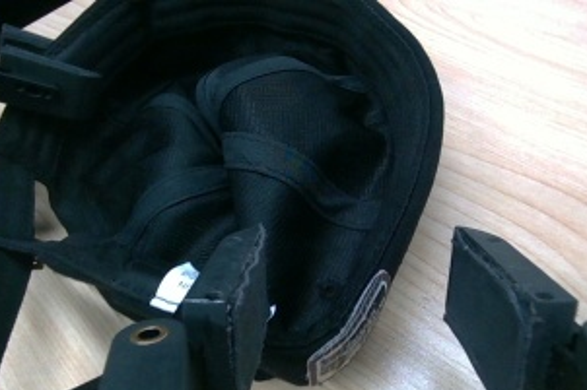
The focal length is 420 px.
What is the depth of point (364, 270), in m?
0.137
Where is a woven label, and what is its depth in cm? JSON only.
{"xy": [335, 354], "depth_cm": 12.8}
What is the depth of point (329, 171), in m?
0.166
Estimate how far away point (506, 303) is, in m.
0.076
